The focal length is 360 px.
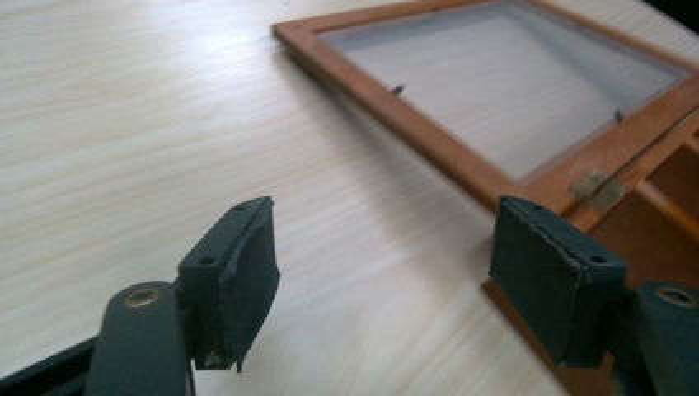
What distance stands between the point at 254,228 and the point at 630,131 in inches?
7.89

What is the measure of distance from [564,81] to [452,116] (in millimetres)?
135

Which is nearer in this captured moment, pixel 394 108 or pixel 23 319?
pixel 23 319

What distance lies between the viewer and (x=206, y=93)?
198mm

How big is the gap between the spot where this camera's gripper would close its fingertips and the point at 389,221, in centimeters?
6.7

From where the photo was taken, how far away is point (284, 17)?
0.846 ft

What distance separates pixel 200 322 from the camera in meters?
0.064

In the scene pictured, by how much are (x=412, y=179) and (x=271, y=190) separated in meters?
0.078

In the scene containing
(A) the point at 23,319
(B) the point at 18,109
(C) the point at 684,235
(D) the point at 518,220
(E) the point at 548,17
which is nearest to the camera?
(D) the point at 518,220

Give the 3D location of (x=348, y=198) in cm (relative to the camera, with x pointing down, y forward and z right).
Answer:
(0.1, 18.0, 0.0)

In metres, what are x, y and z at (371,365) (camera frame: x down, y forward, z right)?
(0.066, 0.139, 0.009)

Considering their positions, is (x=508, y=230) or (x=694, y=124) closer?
(x=508, y=230)

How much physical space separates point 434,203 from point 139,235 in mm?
140

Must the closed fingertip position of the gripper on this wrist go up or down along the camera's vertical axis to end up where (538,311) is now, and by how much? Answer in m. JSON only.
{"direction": "down", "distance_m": 0.017}

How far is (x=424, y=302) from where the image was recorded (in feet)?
0.521

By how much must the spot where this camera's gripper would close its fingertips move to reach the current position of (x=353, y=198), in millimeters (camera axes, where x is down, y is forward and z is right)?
(-6, 69, -8)

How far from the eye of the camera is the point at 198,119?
18.7 centimetres

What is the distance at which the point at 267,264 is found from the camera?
8.4 centimetres

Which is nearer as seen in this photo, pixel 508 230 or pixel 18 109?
pixel 508 230

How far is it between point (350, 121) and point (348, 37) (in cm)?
8.4

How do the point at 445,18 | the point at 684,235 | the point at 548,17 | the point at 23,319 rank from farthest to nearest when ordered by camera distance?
the point at 548,17 > the point at 445,18 > the point at 684,235 > the point at 23,319

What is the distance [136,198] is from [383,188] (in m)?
0.116

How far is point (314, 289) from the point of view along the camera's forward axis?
151mm

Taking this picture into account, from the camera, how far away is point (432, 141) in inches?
6.46

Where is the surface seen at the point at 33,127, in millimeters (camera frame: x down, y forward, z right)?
(-32, 162, -144)

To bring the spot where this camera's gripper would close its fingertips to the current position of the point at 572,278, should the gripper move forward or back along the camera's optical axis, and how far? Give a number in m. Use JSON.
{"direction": "back", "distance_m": 0.048}

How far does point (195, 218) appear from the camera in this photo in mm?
156
